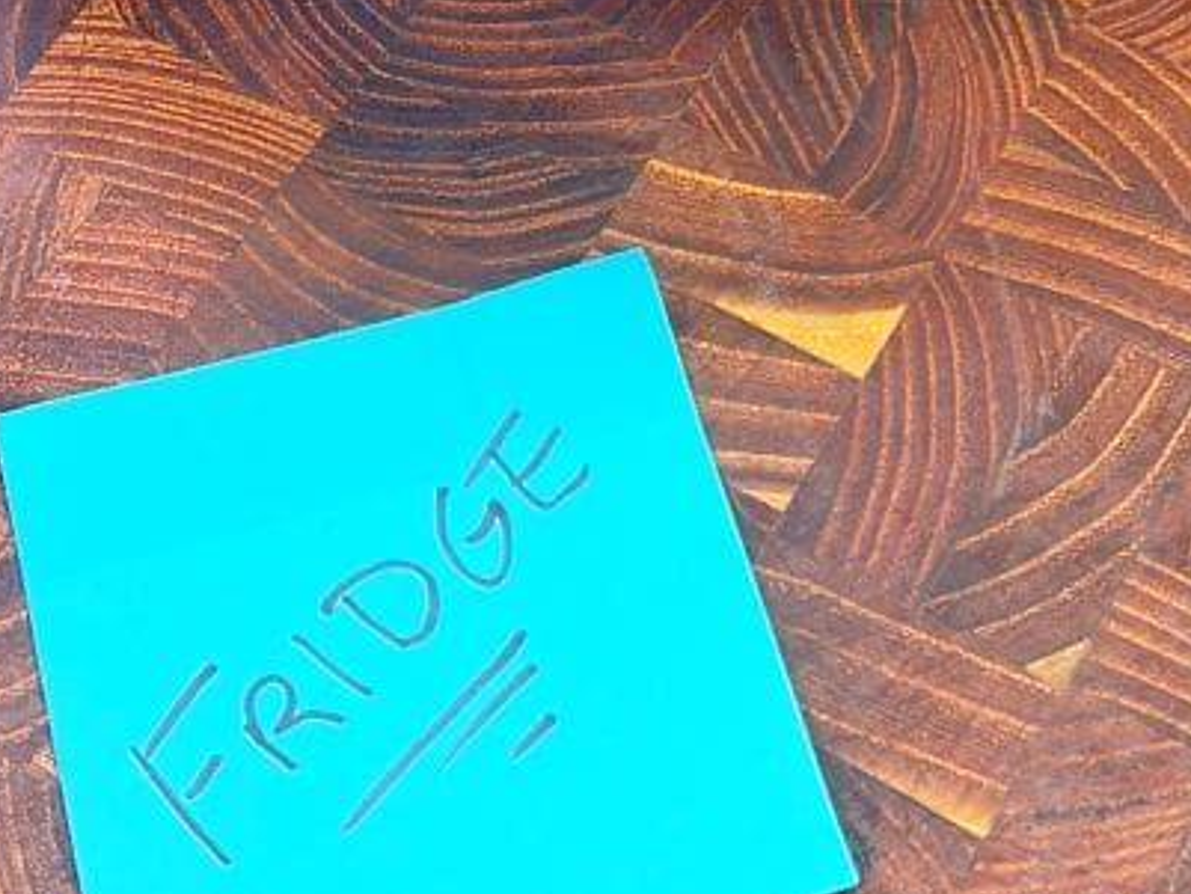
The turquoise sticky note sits 0.429 m from the camera.
